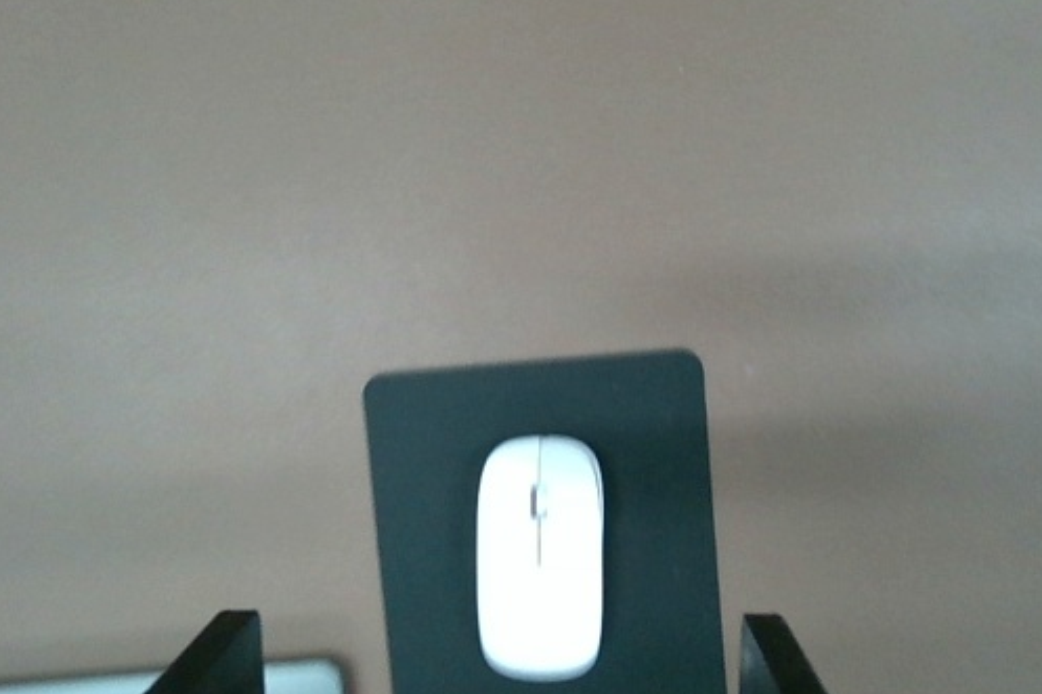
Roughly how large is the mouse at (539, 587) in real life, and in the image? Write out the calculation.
Actual span ≈ 11.6 cm
Endpoints: (539, 435), (539, 680)
Apparent span = 680 - 435 = 245 px
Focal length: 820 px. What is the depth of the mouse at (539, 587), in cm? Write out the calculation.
Distance from the camera = focal length * actual span / apparent span = 820 * 11.6 / 245 = 38.8 cm
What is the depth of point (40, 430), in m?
0.395
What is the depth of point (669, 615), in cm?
39.2
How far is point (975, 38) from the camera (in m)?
0.378
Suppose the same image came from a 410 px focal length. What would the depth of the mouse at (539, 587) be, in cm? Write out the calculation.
Distance from the camera = focal length * actual span / apparent span = 410 * 11.6 / 245 = 19.4 cm
